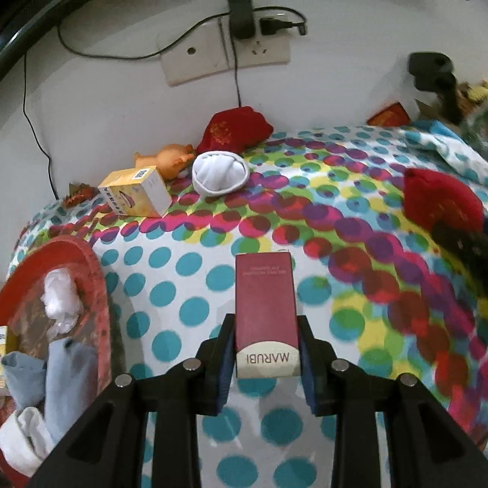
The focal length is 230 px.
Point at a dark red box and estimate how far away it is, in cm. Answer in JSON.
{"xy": [265, 302], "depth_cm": 10.2}
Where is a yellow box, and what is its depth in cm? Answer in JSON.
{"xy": [136, 192], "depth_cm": 20.2}
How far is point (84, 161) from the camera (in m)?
0.27
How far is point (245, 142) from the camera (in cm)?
26.8
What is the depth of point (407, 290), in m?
0.14
